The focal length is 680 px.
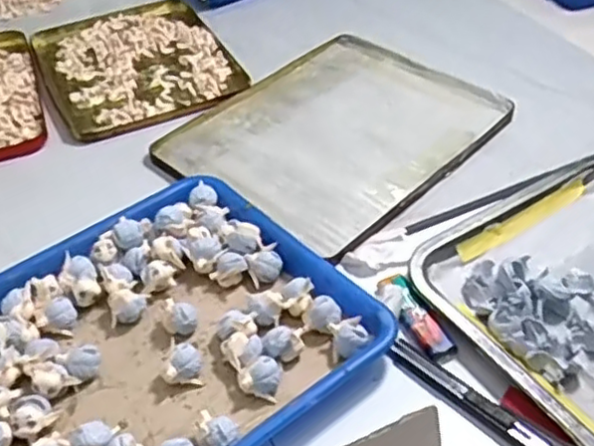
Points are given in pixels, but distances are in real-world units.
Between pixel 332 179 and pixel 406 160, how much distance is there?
0.232 ft

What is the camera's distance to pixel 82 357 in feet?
1.527

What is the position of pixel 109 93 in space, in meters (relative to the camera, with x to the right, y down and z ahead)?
(-0.199, -0.138, 0.726)

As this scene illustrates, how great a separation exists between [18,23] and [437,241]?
0.610 metres

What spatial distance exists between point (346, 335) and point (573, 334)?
0.158 metres

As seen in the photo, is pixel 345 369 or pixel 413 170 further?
pixel 413 170

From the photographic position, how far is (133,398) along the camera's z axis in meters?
0.462

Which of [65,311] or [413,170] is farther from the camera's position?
[413,170]

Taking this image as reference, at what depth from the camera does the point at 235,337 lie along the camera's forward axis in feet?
1.545

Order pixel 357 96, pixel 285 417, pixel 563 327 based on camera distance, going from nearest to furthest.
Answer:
pixel 285 417 → pixel 563 327 → pixel 357 96

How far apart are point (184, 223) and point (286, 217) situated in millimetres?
88

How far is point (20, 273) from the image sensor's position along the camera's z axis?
0.522 m

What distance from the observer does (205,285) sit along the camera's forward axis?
0.532 m

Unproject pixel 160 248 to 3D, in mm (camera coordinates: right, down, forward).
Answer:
(-105, 20, 528)

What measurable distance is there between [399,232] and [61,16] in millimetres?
564

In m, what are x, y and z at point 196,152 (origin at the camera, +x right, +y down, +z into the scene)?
(-0.096, -0.067, 0.650)

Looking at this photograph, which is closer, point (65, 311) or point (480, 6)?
point (65, 311)

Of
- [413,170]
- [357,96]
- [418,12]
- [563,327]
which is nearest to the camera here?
[563,327]

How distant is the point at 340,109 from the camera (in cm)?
69.0

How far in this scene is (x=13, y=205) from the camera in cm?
59.8

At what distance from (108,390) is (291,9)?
1.816ft

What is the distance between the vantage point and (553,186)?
1.856 ft

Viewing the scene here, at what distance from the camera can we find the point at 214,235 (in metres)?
0.551
